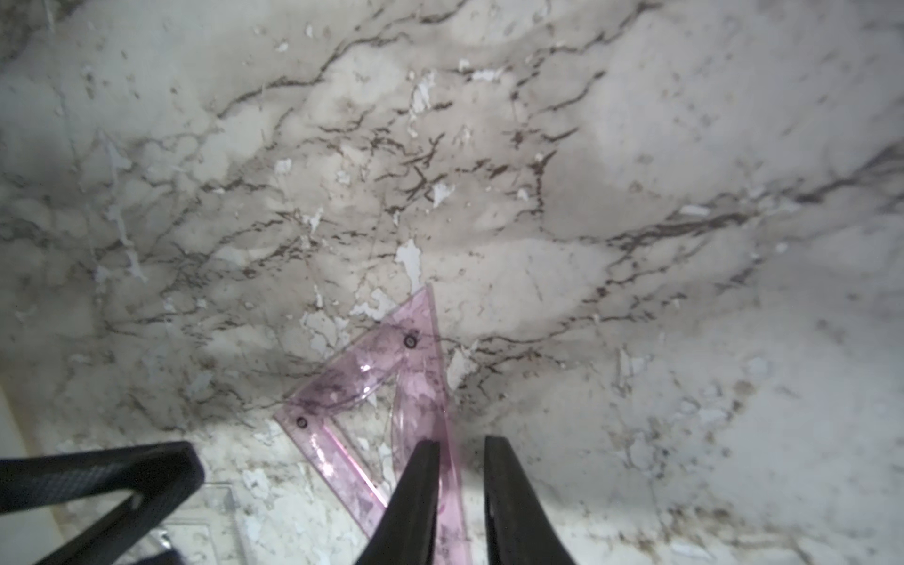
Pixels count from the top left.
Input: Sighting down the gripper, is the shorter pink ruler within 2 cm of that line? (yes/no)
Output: no
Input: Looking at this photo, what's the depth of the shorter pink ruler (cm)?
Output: 9.8 cm
